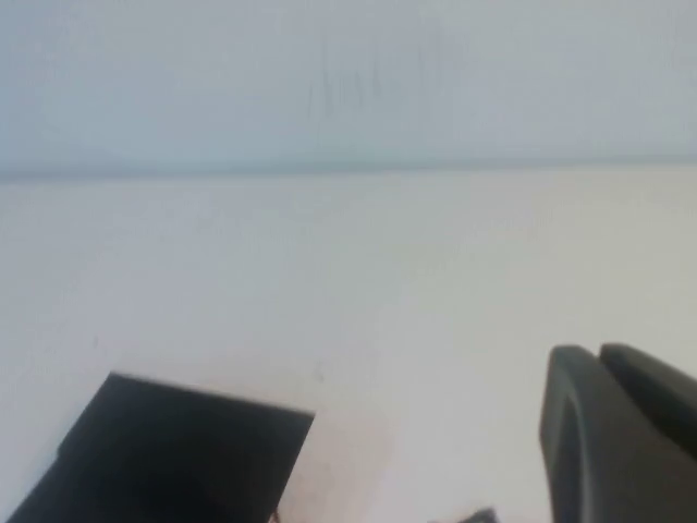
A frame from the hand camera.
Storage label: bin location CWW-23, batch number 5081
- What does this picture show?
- A mostly bare white surface in front of a pale bluish wall, with a black flat-topped object at the lower left and dark grey gripper fingers at the lower right.
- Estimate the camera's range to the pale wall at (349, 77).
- The camera is 0.714m from the pale wall at (349, 77).
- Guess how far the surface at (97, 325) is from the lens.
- About 0.608m.
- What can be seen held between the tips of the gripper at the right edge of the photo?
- Nothing visible
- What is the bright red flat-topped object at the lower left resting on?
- It's black, not red, and appears to be on a white surface
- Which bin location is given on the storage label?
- The bin location is CWW-23.
